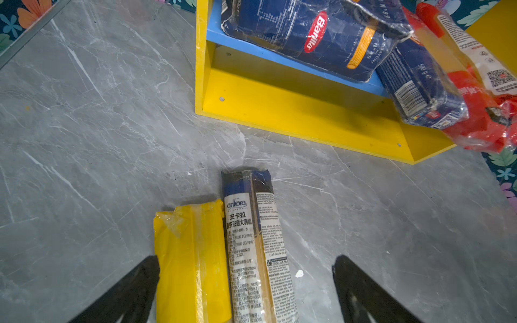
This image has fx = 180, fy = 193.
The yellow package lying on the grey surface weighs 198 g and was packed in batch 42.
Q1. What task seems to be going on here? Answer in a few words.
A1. Putting packages on a shelf

Q2. What's the z-distance of the white label at pixel x=252, y=237 from the camera (cm)?
A2. 23.2 cm

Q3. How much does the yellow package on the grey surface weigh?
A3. The yellow package weighs 198 g.

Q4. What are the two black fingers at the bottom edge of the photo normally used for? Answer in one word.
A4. Gripping

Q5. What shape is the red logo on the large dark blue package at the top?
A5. The red logo is an oval.

